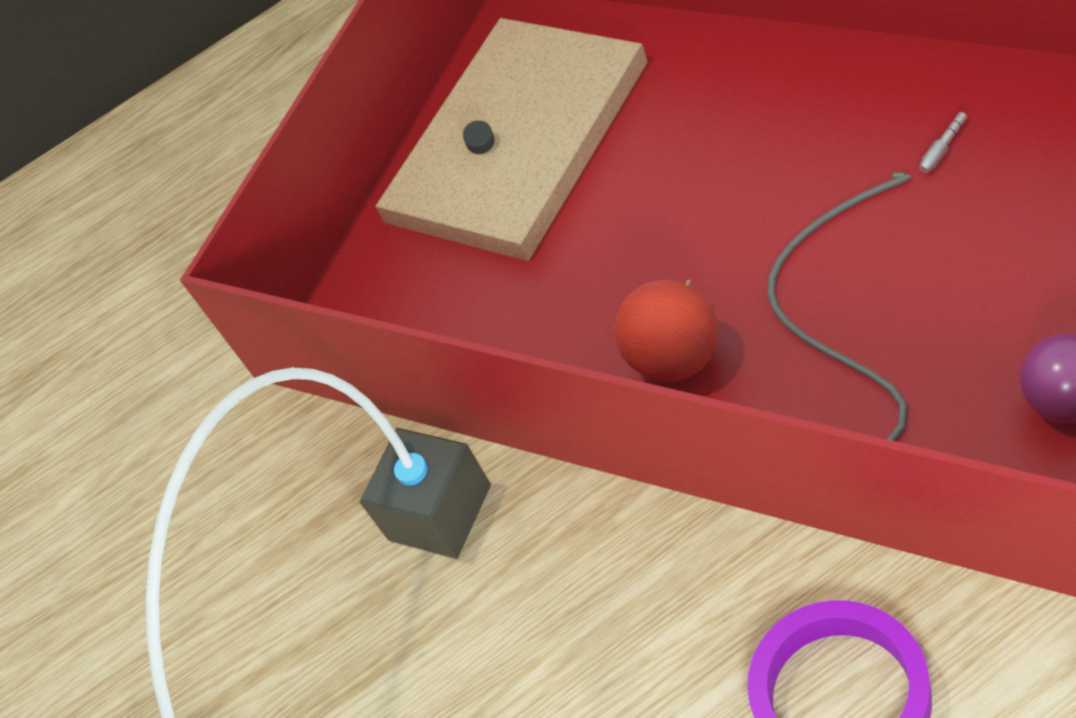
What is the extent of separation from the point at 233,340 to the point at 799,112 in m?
0.431

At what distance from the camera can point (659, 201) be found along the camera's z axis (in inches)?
42.38

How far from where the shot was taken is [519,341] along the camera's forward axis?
104.0 centimetres

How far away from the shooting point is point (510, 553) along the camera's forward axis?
0.952 metres

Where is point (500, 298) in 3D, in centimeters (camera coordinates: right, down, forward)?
(-2.6, -4.2, 106.6)

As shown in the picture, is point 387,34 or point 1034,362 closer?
point 1034,362

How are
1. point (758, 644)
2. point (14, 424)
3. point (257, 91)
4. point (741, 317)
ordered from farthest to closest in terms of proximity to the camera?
point (257, 91), point (14, 424), point (741, 317), point (758, 644)

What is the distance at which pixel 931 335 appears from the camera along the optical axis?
955 mm

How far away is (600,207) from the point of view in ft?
3.570

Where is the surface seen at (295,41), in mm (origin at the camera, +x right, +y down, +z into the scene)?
(-205, -268, 1287)

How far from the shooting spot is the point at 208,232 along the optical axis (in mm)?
1186

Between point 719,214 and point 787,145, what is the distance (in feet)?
0.241

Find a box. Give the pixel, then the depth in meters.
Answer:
(534, 129), 1.119 meters

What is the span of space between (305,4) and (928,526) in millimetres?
742

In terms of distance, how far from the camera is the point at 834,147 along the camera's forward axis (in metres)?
1.061

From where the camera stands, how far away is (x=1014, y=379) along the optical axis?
922mm

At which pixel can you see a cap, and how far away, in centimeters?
[478, 137], 111.1 centimeters

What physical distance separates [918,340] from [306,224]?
1.438ft

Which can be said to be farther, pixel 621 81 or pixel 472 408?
pixel 621 81
